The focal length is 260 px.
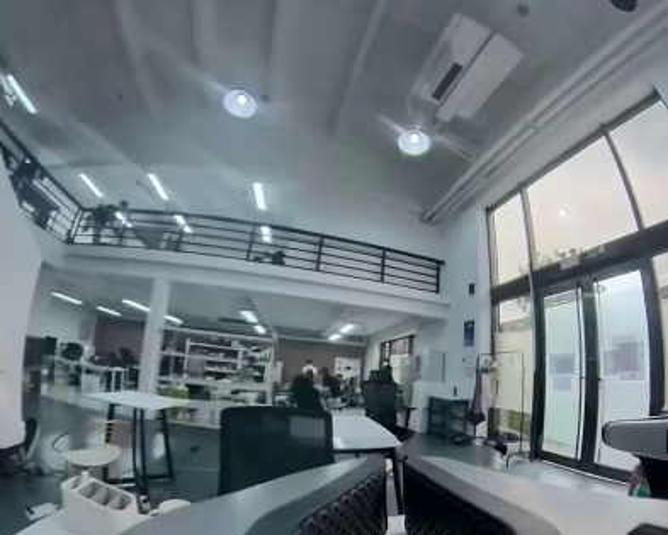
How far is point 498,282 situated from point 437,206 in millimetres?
2110

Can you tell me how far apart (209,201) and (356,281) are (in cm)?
406.5

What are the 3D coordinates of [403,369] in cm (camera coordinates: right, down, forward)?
(149.0, 222.2, 513.8)

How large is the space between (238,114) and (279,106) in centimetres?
116.7

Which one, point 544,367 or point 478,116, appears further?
point 478,116

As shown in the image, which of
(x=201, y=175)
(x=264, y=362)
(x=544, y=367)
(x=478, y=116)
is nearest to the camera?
(x=544, y=367)

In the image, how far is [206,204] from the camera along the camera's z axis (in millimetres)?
6099

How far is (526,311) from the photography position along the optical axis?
10.023ft

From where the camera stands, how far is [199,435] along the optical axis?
10.641 ft

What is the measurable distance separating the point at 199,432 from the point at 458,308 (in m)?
4.93

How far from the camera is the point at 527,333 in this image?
114.30 inches

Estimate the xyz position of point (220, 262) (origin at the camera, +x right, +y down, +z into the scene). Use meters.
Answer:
(-1.908, -0.130, 4.350)

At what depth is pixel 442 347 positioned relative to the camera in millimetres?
4446

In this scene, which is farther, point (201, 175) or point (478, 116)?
point (201, 175)

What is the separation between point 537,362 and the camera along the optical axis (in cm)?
254.1

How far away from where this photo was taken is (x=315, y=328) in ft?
20.52

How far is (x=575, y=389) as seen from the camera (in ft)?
6.29

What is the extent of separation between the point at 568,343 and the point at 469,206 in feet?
10.68

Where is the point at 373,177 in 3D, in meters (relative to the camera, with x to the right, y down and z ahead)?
(0.787, -1.965, 5.548)

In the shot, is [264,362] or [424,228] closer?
[264,362]

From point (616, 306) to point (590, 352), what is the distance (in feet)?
2.04

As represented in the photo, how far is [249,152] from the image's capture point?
17.345ft

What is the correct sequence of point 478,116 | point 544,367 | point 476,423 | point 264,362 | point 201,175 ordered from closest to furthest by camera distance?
point 544,367, point 476,423, point 478,116, point 264,362, point 201,175
